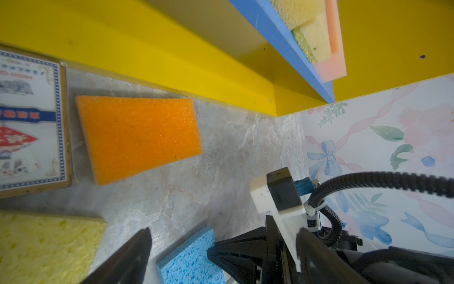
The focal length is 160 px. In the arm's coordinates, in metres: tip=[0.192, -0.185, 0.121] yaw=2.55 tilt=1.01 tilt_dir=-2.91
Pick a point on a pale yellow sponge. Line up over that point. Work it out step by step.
Pale yellow sponge: at (49, 246)
Where the gripper would land: (143, 213)
Offset right in the picture ≈ -0.067 m
Offset up in the picture ≈ -0.009 m
Picture right, in the arm's axes = (cos(yaw), sin(yaw)) = (cos(2.55), sin(2.55)) = (-0.830, 0.558)
Picture up, in the arm's axes = (-sin(yaw), cos(yaw)) = (-0.558, -0.830)
Move = offset right × picture right + offset up × picture up = -0.067 × (-0.830, 0.558) + (-0.009) × (-0.558, -0.830) = (0.061, -0.030) m
New position = tip + move = (0.192, -0.185) + (0.061, -0.030) = (0.253, -0.215) m
Length of the move = √(0.061² + (-0.030)²) = 0.068 m
Lined up before moving (within 0.02 m)? 0.068 ≥ 0.02, so no
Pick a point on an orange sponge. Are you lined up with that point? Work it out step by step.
Orange sponge: at (141, 133)
Where the gripper would land: (143, 213)
Offset right in the picture ≈ -0.017 m
Offset up in the picture ≈ 0.074 m
Picture right, in the arm's axes = (cos(yaw), sin(yaw)) = (cos(2.55), sin(2.55)) = (-0.830, 0.558)
Picture up, in the arm's axes = (-sin(yaw), cos(yaw)) = (-0.558, -0.830)
Move = offset right × picture right + offset up × picture up = -0.017 × (-0.830, 0.558) + 0.074 × (-0.558, -0.830) = (-0.027, -0.071) m
New position = tip + move = (0.192, -0.185) + (-0.027, -0.071) = (0.165, -0.256) m
Length of the move = √((-0.027)² + (-0.071)²) = 0.076 m
Lined up (within 0.02 m)? 0.076 ≥ 0.02, so no
